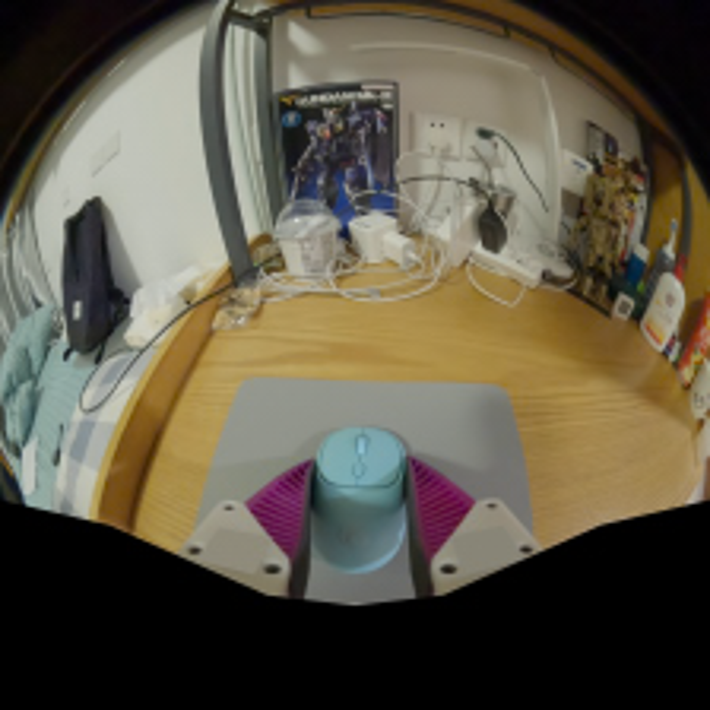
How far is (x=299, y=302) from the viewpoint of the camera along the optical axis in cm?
35.6

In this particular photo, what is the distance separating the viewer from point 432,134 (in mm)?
357

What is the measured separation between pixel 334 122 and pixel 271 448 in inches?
17.47

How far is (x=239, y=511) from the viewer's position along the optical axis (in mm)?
93

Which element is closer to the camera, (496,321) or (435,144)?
(496,321)

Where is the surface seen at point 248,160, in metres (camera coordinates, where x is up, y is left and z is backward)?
(0.364, 0.200, -0.394)

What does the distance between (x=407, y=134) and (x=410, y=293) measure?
1.007 feet

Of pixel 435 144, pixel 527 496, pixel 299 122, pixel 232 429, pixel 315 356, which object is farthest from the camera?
pixel 435 144

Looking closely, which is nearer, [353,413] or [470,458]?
[470,458]

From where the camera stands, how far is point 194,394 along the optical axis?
25.9cm

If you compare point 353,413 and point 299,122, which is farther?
point 299,122

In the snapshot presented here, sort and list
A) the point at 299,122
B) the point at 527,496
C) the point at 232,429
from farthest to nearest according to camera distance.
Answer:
the point at 299,122, the point at 232,429, the point at 527,496

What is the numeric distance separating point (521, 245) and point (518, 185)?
0.129 meters

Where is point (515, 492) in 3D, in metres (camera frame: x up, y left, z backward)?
(-0.110, -0.127, -0.173)

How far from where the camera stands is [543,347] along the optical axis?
28.0 cm

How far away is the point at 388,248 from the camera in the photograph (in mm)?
392

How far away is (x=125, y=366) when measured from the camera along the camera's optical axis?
37.8 cm

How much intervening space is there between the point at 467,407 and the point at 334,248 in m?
0.277

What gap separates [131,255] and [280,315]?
0.670m

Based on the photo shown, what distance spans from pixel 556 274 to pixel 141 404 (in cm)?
61.8

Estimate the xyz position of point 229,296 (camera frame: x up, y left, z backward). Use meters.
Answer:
(0.078, 0.170, -0.344)

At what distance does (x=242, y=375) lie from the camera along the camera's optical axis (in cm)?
27.4

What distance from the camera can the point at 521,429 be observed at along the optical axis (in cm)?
21.3
